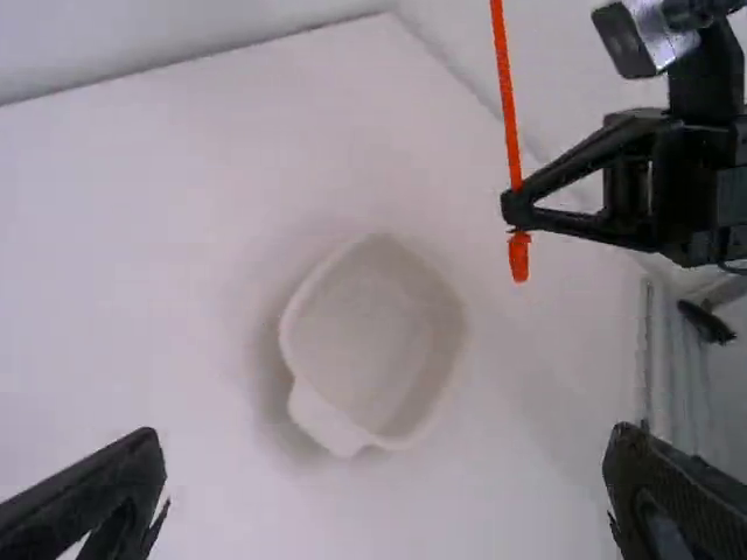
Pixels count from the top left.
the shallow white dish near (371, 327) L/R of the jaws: left
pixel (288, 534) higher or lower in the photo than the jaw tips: lower
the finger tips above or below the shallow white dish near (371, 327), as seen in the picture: below
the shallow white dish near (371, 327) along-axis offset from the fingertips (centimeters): 28.6
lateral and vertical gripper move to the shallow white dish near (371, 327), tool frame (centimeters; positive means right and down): (-1.1, 14.5)
